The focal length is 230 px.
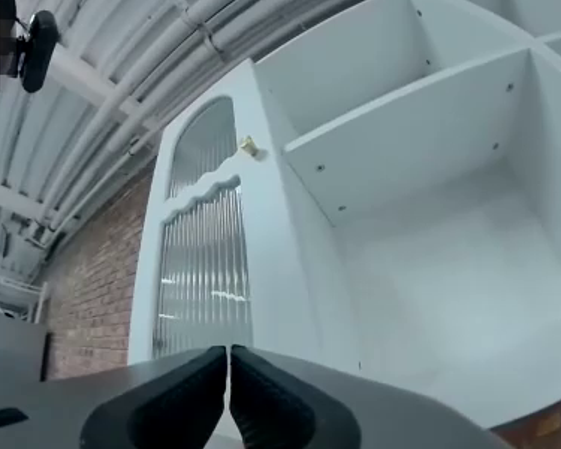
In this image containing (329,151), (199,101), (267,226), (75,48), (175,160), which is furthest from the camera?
(75,48)

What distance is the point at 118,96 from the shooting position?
35.81 inches

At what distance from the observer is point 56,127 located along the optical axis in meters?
1.21

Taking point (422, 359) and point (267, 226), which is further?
point (422, 359)

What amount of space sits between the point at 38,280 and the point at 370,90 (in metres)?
4.40

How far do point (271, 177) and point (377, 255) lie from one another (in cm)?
27.3

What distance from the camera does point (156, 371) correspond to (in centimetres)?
6.7

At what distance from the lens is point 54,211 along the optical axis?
147.9 cm

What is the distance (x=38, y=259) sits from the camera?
213.6 cm

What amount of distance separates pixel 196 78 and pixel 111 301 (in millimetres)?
1261

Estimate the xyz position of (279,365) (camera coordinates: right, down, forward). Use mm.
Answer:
(1, 59, 87)

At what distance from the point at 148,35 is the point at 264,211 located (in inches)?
60.25

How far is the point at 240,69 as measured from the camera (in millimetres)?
447

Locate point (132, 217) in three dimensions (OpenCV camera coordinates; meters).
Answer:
(-0.870, -0.045, 1.154)

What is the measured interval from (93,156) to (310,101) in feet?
4.89

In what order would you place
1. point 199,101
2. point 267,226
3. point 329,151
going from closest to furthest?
point 267,226
point 329,151
point 199,101

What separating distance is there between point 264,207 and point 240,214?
1.67 inches

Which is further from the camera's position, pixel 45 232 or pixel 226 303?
pixel 45 232

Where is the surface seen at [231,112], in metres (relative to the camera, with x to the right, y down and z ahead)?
(-0.087, -0.214, 0.400)

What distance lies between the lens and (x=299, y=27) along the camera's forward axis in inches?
35.12

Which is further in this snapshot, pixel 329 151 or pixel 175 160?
pixel 175 160

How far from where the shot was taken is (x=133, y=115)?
1.05 m

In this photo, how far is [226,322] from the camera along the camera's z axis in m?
0.23
